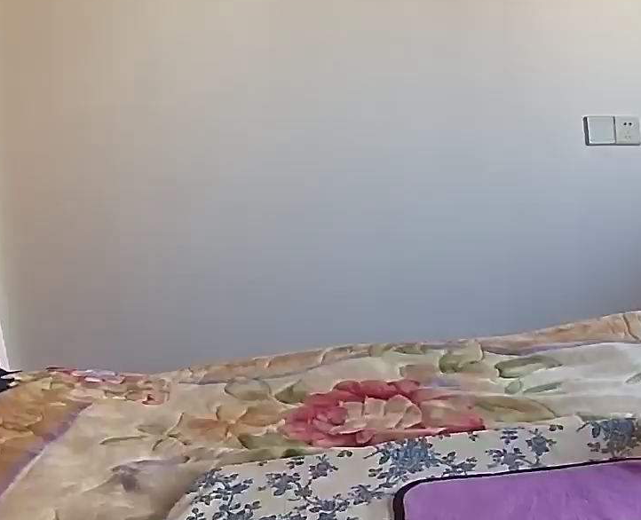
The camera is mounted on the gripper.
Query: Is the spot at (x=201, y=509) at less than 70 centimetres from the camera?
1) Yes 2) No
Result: 1
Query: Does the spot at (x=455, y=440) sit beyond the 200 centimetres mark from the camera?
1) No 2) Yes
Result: 1
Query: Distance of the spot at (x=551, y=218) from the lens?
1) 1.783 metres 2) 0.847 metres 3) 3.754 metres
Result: 1
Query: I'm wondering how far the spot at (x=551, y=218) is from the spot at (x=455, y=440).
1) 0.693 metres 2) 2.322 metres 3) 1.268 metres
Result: 3
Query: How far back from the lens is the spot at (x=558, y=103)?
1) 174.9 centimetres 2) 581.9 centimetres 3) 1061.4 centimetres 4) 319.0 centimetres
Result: 1
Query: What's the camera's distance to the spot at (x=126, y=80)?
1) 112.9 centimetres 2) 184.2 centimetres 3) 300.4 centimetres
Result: 2
